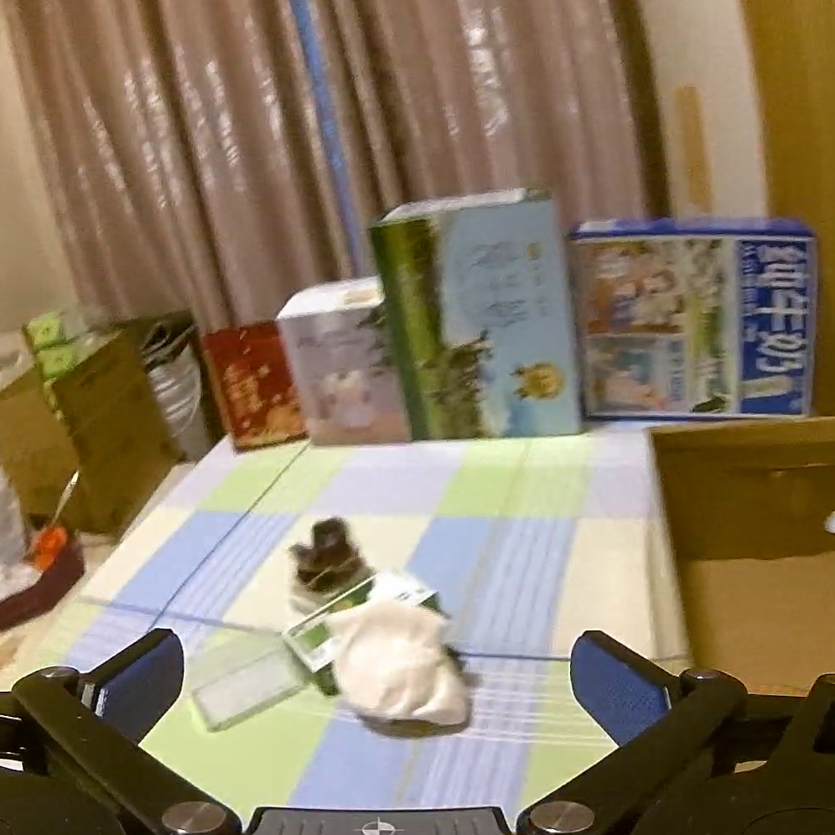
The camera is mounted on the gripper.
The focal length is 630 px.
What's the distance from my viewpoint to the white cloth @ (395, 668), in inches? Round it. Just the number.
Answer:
16
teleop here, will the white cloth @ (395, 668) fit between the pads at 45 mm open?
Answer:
nope
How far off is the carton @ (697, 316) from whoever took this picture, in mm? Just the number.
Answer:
594
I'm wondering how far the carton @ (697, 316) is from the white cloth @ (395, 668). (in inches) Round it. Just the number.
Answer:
19
